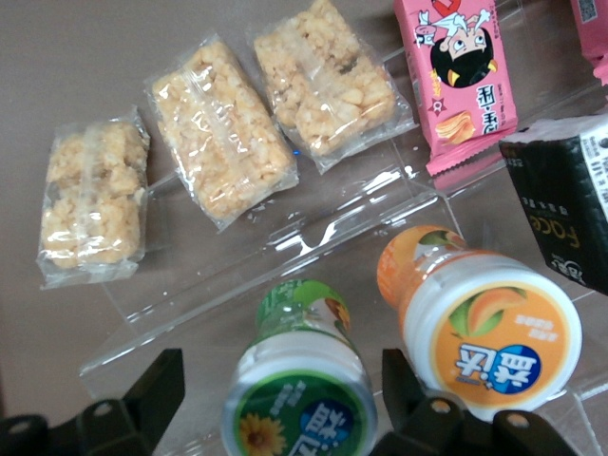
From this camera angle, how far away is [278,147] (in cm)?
22.2

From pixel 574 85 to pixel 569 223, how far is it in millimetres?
167

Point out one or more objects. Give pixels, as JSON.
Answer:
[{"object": "clear acrylic rack", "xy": [313, 228]}]

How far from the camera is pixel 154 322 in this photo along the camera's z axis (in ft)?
0.97

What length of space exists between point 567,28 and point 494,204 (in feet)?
0.42

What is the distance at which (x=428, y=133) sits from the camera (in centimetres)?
21.1

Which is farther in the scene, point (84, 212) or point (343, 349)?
point (84, 212)

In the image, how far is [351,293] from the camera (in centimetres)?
28.7

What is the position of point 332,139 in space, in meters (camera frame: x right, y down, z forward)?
(0.015, -0.052, 0.215)

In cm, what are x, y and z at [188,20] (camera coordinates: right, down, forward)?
(-8.5, -14.8, 25.8)

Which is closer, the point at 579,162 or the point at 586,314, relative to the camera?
the point at 579,162

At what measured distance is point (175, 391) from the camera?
0.432 ft

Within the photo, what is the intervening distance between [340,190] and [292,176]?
0.06 meters

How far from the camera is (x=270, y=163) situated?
222 millimetres

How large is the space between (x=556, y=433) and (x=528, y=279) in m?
0.04

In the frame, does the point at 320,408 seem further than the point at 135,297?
No

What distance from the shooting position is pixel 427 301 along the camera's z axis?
4.59 inches

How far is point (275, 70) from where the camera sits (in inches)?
9.07
